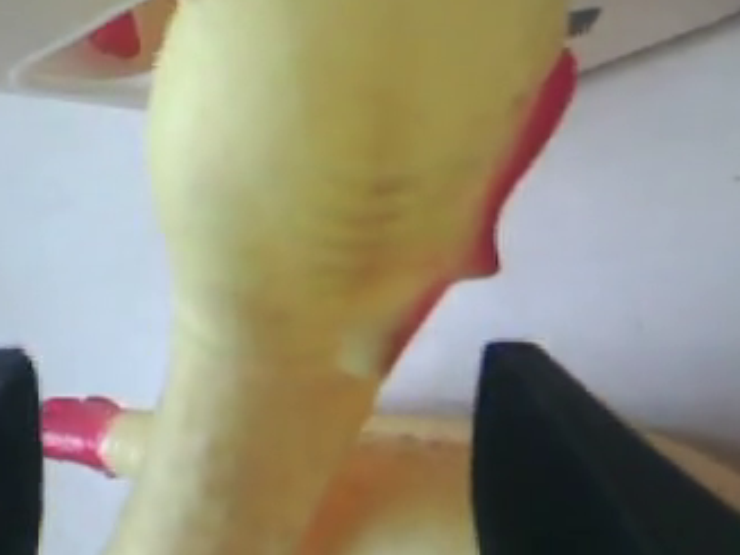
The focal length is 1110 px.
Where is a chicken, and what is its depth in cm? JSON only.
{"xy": [363, 73], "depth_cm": 11.8}
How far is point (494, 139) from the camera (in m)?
0.126
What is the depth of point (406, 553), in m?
0.152
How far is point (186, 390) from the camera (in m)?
0.141
